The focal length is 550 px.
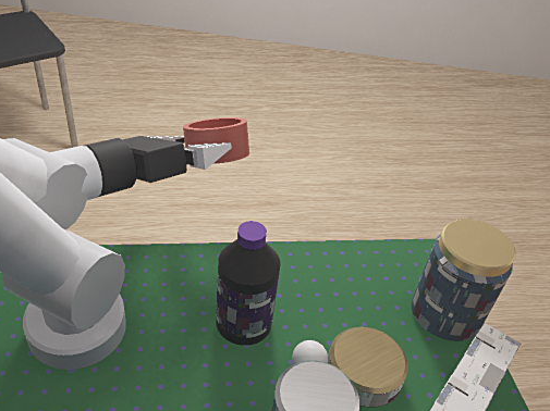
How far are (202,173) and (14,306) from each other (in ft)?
5.293

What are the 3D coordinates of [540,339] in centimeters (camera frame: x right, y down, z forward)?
(81.8, 41.6, 176.1)

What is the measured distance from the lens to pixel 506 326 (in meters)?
1.787

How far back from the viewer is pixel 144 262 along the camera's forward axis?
2.382 ft

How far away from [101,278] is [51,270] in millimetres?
66

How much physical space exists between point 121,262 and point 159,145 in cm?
17.2

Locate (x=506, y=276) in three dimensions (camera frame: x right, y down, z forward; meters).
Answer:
(0.251, 0.077, 0.616)

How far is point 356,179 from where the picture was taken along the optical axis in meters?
2.306

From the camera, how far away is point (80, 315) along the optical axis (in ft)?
1.774

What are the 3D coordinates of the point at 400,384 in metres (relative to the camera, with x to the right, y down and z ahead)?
(0.131, 0.189, 0.589)

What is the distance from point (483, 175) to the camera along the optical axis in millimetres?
2412

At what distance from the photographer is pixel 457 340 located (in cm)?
67.2

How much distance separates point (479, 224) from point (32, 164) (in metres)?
0.492

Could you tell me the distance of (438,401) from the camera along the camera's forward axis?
51.8cm

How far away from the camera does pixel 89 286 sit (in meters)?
0.539

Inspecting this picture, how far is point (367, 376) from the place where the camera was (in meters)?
0.588
